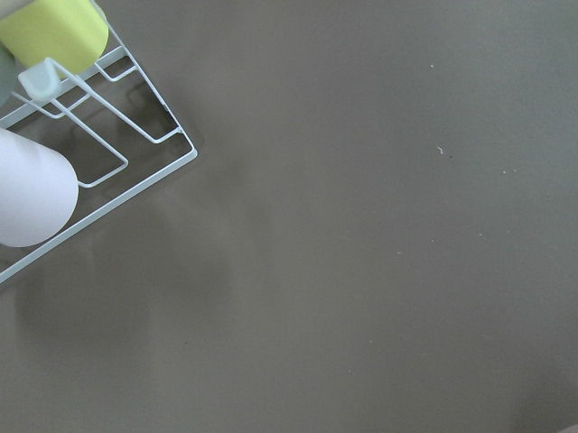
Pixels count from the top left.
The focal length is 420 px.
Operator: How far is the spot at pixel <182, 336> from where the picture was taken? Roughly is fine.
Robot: About 36 centimeters.
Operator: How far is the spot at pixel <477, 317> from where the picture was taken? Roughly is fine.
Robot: About 36 centimeters.
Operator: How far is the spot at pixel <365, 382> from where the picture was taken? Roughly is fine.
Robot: About 35 centimeters.
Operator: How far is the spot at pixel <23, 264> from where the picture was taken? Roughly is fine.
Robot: About 37 centimeters.
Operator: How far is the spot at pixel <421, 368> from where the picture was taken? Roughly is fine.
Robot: About 35 centimeters.
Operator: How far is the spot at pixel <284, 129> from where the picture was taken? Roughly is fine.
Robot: About 39 centimeters.
